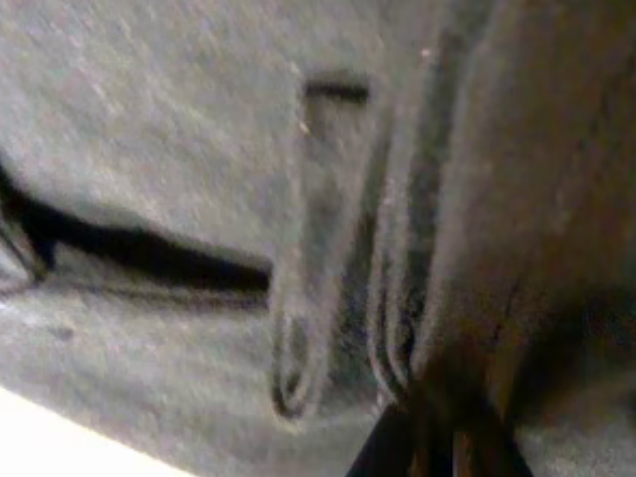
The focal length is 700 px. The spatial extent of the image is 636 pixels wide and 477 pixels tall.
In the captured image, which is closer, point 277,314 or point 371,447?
point 371,447

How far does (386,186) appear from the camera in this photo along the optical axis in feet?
0.280

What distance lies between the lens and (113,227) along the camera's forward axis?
0.365 ft

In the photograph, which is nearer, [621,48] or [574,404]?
[621,48]

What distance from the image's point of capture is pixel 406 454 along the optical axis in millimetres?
77

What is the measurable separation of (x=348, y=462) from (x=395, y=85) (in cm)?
7.7

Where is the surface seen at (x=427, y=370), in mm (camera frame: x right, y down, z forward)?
(16, 18, 98)

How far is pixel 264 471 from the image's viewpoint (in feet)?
0.468

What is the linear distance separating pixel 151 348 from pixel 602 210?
0.081 m

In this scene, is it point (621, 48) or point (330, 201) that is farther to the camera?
point (330, 201)

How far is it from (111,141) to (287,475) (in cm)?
7.6

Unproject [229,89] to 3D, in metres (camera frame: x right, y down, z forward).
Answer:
(-0.010, -0.018, 0.086)

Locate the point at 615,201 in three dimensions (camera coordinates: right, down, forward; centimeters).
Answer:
(3.3, -0.4, 7.4)

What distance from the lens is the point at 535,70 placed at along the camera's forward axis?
6.9 cm

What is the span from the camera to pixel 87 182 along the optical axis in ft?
0.346

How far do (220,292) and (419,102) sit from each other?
0.162 ft

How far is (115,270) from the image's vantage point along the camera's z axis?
118 millimetres

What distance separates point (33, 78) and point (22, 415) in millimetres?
106

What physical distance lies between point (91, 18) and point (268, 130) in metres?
0.025

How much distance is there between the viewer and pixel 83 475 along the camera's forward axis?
0.182 metres

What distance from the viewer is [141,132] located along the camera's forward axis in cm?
9.5
